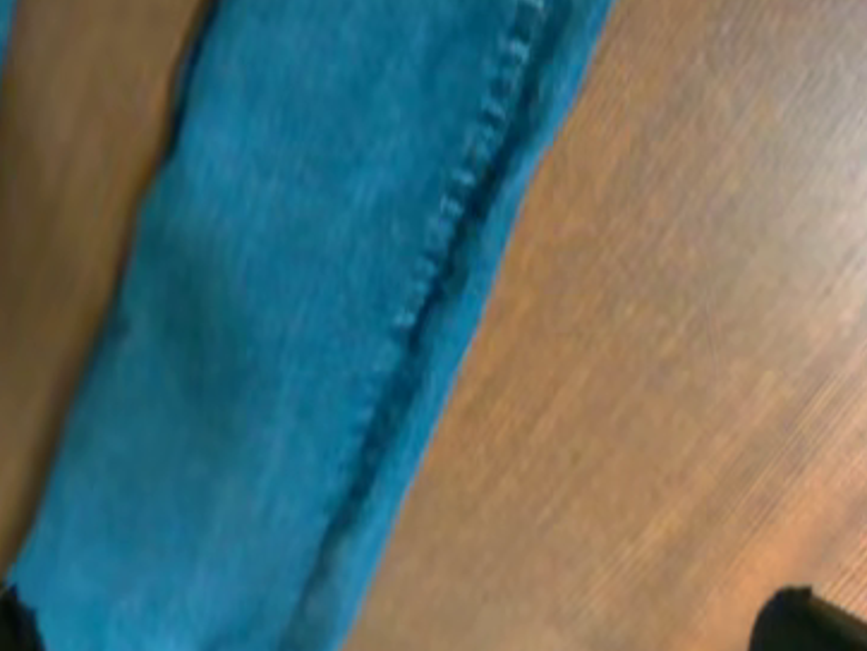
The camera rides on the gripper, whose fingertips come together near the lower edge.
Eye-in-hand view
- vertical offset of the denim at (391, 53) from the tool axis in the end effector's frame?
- You'd move 5.0 cm up.
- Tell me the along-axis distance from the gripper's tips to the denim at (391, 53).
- I'd say 21.1 cm.
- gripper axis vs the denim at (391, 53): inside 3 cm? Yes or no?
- No
